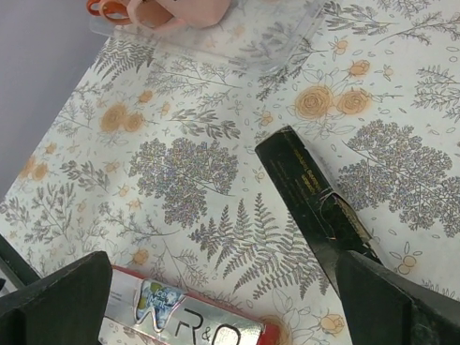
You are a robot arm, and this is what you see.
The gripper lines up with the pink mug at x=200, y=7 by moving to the left.
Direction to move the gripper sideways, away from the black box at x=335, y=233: left.
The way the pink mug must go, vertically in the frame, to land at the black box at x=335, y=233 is down.
